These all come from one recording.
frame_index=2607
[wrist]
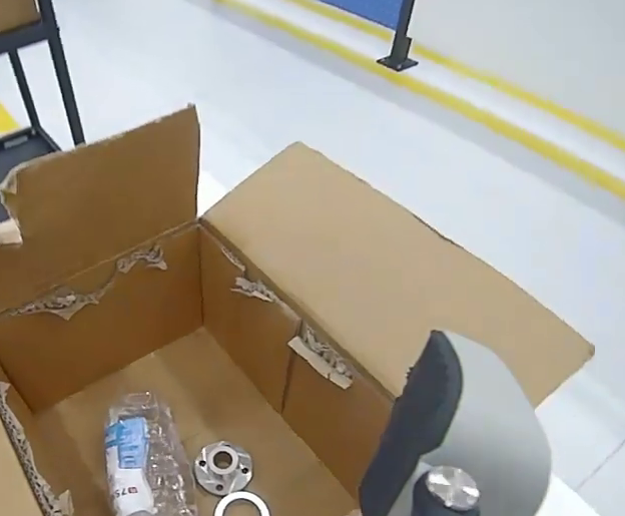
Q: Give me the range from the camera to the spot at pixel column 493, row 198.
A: 1.85m
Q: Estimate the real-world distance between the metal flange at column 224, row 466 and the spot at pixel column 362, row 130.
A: 1.81m
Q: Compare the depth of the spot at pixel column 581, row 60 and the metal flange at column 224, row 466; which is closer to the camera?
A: the metal flange at column 224, row 466
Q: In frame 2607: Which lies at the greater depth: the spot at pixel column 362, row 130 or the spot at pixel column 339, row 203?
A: the spot at pixel column 362, row 130
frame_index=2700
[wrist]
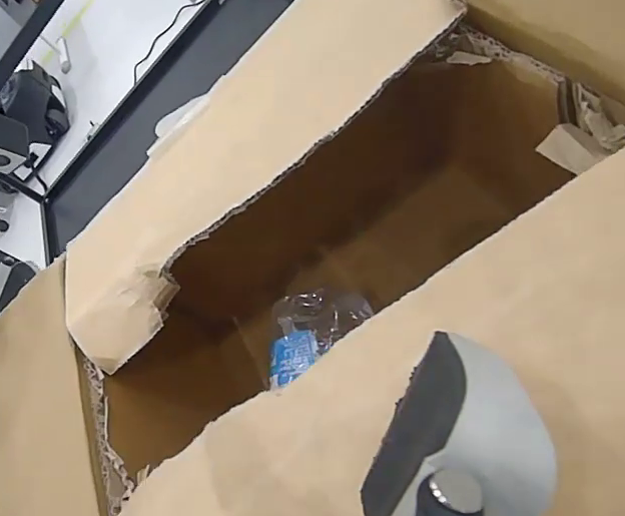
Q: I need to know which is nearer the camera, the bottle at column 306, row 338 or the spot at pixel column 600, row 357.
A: the spot at pixel column 600, row 357
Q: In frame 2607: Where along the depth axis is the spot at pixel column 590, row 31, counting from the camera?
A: 1.97m
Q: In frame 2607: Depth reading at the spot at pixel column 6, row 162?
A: 0.99m
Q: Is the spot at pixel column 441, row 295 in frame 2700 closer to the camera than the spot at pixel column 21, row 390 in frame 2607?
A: yep
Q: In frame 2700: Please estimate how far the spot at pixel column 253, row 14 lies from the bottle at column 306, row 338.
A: 0.85m
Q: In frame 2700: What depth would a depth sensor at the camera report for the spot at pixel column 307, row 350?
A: 0.29m
